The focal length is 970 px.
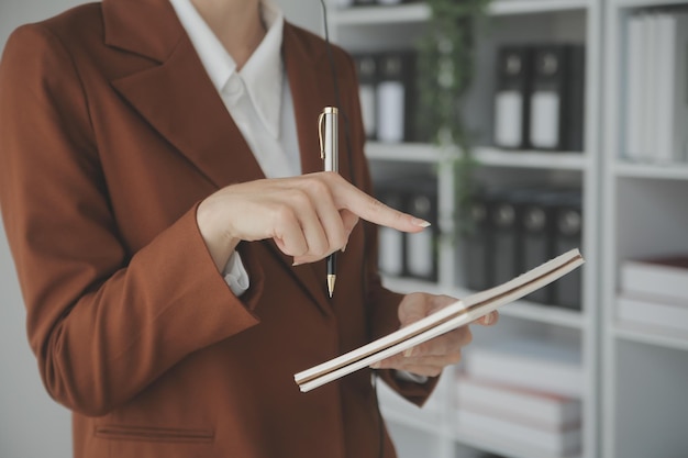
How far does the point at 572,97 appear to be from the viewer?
2639 mm

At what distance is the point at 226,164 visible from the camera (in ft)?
3.72

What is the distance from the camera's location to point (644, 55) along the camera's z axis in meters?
2.41

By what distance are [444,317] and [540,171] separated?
2405 mm

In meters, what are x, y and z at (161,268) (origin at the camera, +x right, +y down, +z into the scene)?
(-0.18, 0.04, 0.96)

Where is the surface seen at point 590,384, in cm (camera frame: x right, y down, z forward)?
(66, 42, 260)

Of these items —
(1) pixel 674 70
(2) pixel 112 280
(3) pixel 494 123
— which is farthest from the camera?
(3) pixel 494 123

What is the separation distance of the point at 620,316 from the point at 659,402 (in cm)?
28

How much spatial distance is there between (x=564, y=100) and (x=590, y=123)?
0.16 m

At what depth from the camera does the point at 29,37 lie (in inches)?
41.6

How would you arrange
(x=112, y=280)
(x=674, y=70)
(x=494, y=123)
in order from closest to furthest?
(x=112, y=280) < (x=674, y=70) < (x=494, y=123)

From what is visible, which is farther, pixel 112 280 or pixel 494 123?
pixel 494 123

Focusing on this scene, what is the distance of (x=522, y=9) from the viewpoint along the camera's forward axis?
265 cm

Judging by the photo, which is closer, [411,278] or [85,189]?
[85,189]

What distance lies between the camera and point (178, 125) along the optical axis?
1.12m

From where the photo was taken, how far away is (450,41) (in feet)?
9.25

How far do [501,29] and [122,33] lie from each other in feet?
6.88

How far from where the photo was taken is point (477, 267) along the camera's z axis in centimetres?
294

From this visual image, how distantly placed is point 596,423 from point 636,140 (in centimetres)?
77

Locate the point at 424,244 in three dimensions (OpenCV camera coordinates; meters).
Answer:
(0.25, 0.05, 3.07)

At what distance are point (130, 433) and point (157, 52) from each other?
17.5 inches

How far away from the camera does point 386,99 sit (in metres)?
3.11

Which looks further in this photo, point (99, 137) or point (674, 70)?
point (674, 70)
